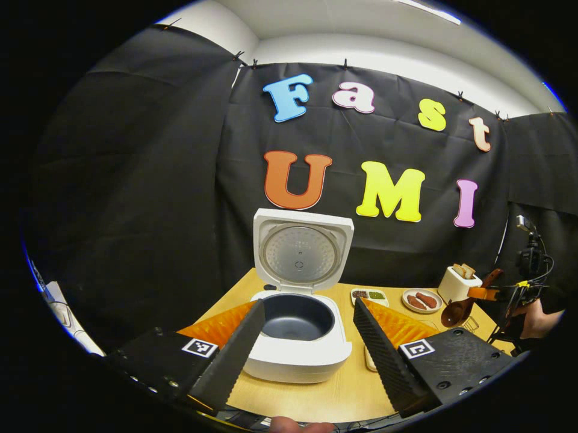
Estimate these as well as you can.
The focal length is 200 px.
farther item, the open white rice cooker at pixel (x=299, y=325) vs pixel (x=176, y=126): pixel (x=176, y=126)
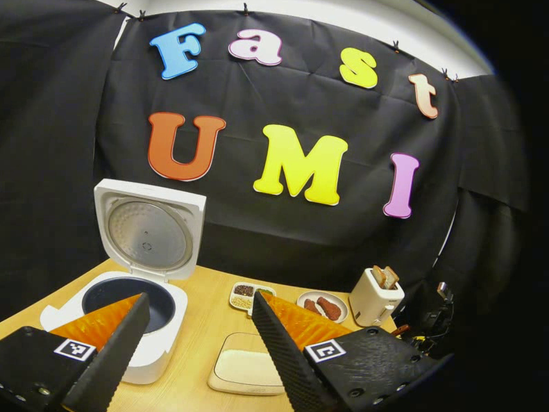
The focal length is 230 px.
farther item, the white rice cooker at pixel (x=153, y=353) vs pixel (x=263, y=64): pixel (x=263, y=64)
